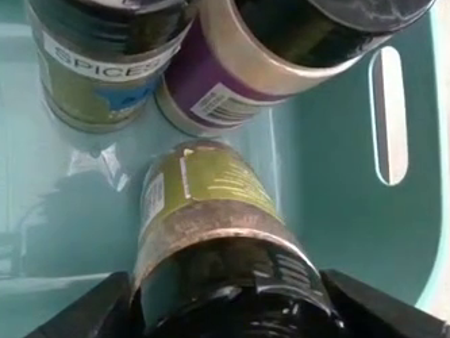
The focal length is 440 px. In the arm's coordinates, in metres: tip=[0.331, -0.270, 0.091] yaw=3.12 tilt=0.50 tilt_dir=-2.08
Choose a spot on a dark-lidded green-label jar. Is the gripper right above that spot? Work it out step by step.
Dark-lidded green-label jar: at (218, 276)
Going straight down, the gripper lands at: (218, 296)
Gap right in the picture ≈ -0.010 m
Gap up in the picture ≈ 0.007 m
Picture right, in the arm's axes = (cos(yaw), sin(yaw)) = (cos(3.12), sin(3.12)) = (-1.000, 0.022)
Picture up, in the arm's axes = (-sin(yaw), cos(yaw)) = (-0.022, -1.000)
Move = gap right · picture right + gap up · picture up = -0.010 · (-1.000, 0.022) + 0.007 · (-0.022, -1.000) = (0.010, -0.007) m
Target = tip + move = (0.331, -0.270) + (0.010, -0.007) = (0.341, -0.277) m
Length of the move = √(0.010² + (-0.007)²) = 0.012 m
Lined up (within 0.02 m)? 0.012 < 0.02, so yes
